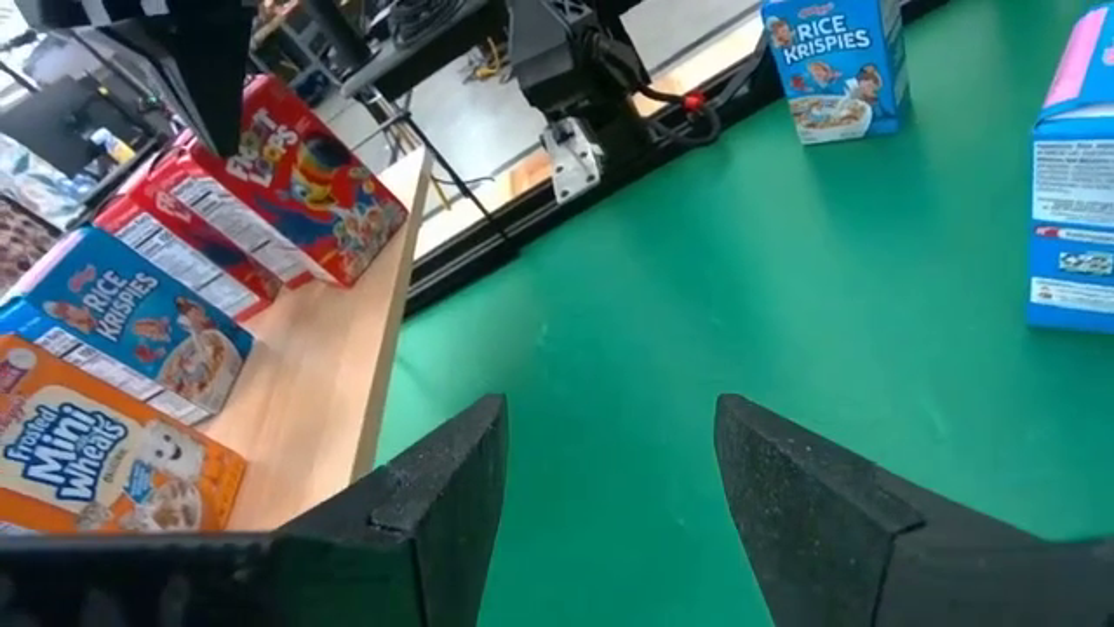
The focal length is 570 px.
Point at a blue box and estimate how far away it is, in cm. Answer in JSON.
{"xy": [1073, 131], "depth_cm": 19.8}
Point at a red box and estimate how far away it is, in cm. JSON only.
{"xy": [148, 220], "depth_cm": 38.9}
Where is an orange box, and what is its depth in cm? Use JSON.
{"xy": [110, 471], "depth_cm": 24.5}
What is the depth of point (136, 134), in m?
3.383
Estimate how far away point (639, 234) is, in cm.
49.8
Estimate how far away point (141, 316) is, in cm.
35.1
